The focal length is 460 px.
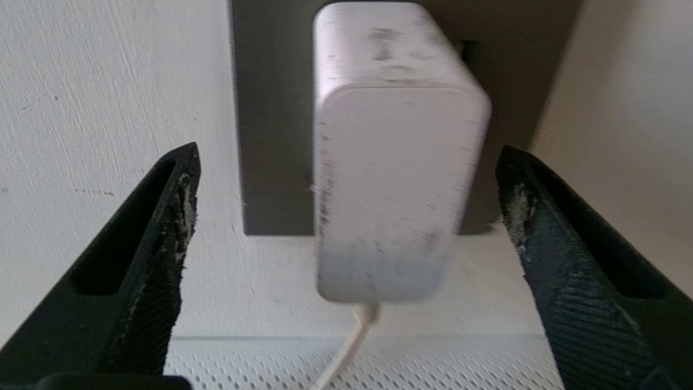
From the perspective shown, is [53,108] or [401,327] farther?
[401,327]

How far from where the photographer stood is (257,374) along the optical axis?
0.18m

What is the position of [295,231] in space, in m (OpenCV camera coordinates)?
(-0.018, 0.012, 0.157)

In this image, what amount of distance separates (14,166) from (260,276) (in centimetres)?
9.2

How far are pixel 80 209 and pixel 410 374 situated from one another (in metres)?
0.14

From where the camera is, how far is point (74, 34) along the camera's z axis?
0.393 feet

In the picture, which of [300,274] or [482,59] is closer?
[482,59]

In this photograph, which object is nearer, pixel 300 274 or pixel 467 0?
pixel 467 0

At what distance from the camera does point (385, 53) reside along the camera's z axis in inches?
3.44

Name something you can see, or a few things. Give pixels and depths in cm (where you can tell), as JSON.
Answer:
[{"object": "dark grey wall socket", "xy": [275, 59], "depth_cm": 11.9}, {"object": "white adapter", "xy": [398, 151]}]

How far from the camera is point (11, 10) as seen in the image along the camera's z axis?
0.12m

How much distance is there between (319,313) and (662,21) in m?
0.15

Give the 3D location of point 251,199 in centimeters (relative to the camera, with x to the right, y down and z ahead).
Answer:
(-3.0, 0.1, 14.6)

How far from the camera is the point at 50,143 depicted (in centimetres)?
13.8

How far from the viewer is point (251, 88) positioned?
0.12 metres

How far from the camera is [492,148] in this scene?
14.4cm

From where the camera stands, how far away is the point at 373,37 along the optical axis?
3.68 inches

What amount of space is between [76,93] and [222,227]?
6.3 cm
